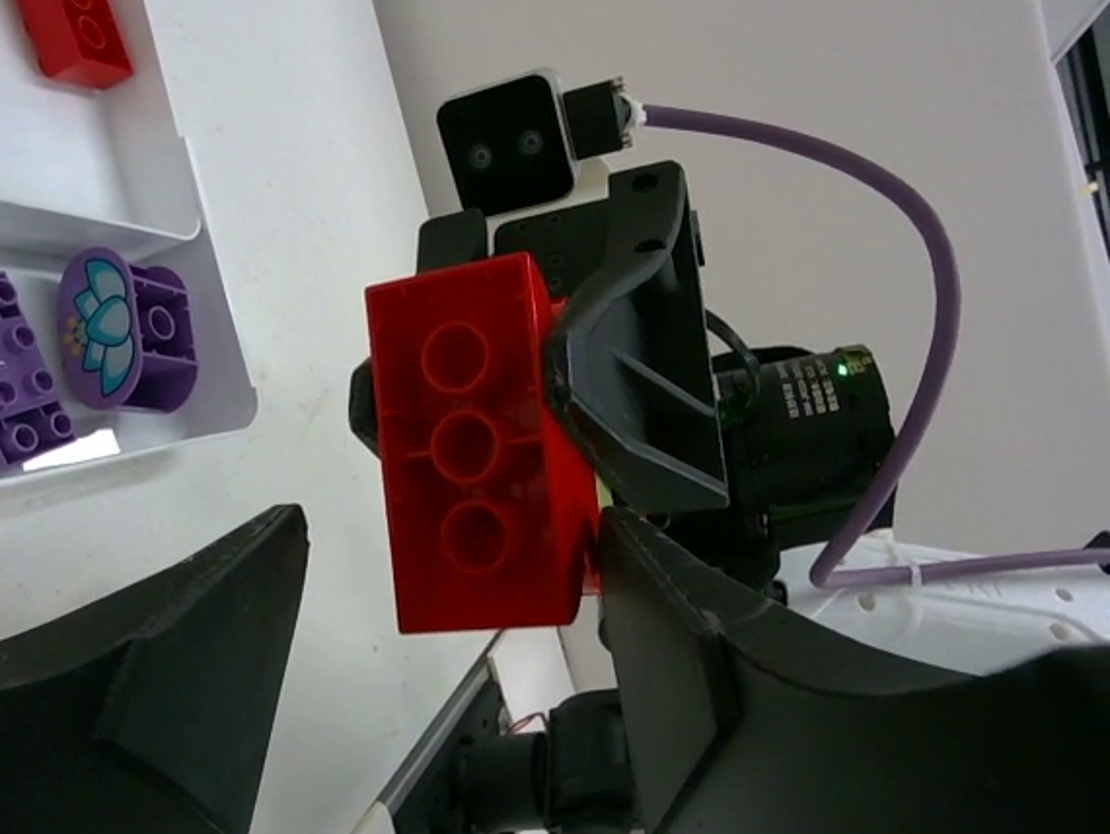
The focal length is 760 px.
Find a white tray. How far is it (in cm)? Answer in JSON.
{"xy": [82, 168], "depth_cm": 32.7}
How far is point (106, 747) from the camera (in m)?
0.07
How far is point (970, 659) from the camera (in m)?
0.32
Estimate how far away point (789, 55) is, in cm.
67.0
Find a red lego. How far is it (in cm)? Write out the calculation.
Position in the image: (493, 509)
Edges: (465, 265), (504, 625)
Size in the image = sqrt((504 - 465)^2 + (625 - 265)^2) = 362 px
True size: about 6.4 cm
Distance = focal length * true size / size in the image = 760 * 6.4 / 362 = 13.4 cm
